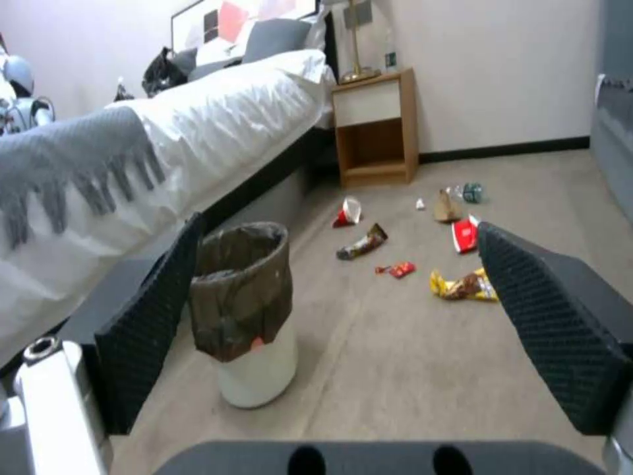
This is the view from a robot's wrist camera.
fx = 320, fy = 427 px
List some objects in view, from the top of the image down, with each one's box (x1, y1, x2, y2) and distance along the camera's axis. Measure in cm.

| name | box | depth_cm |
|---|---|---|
| brass table lamp | [324, 0, 381, 84] | 175.4 |
| clear plastic bottle | [384, 28, 398, 73] | 171.2 |
| wooden nightstand | [333, 69, 419, 187] | 165.7 |
| gray throw blanket | [0, 106, 165, 249] | 76.7 |
| clear plastic bottle | [462, 182, 485, 203] | 134.6 |
| red paper cup | [332, 197, 361, 228] | 142.7 |
| red candy wrapper | [452, 215, 479, 254] | 109.5 |
| dark brown snack wrapper | [336, 223, 388, 261] | 122.0 |
| white trash can | [190, 223, 297, 408] | 62.3 |
| red candy wrapper | [375, 261, 416, 279] | 103.6 |
| yellow snack wrapper | [429, 268, 498, 302] | 85.6 |

